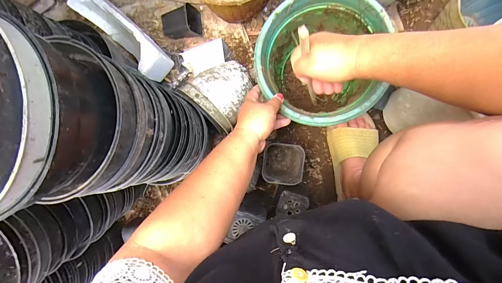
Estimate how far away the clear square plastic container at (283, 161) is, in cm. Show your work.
Endpoints: (262, 164), (304, 164)
Real span ≈ 9.9 cm
Span in the image = 304 - 262 = 42 px
Focal length ≈ 250 px
Depth = focal length × real span / span in the image = 250 × 9.9 / 42 = 58.9 cm
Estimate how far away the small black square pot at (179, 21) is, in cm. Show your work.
Endpoints: (161, 20), (201, 20)
Real span ≈ 10.0 cm
Span in the image = 201 - 161 = 40 px
Depth = focal length × real span / span in the image = 250 × 10.0 / 40 = 62.5 cm
